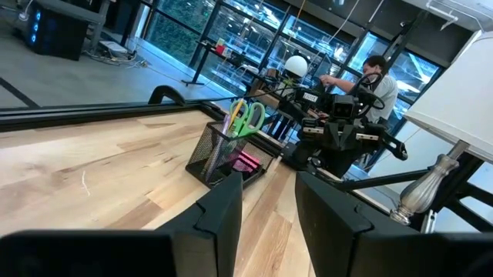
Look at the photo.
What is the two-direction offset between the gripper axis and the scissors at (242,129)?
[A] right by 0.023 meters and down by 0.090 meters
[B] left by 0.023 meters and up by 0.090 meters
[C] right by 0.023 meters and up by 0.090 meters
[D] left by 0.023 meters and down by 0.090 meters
[D]
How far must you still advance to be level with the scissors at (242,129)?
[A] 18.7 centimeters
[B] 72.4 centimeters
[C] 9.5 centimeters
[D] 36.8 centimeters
[D]
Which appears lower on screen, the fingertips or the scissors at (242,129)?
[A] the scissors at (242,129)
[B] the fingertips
[B]
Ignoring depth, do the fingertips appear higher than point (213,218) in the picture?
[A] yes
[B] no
[A]
